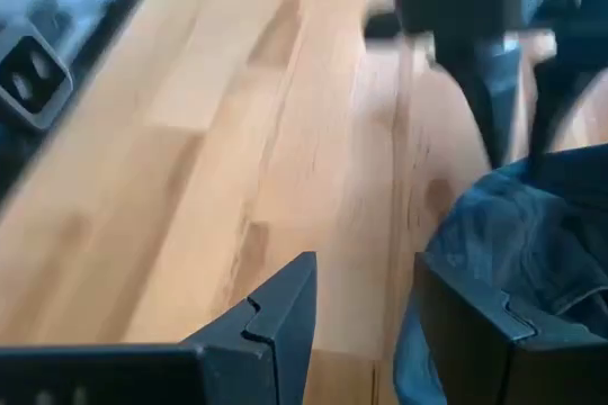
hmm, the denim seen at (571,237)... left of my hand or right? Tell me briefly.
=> Looks like right.
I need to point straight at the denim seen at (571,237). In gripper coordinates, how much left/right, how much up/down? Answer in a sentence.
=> It's 125 millimetres right and 35 millimetres down.
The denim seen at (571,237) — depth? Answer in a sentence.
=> Its depth is about 208 millimetres.
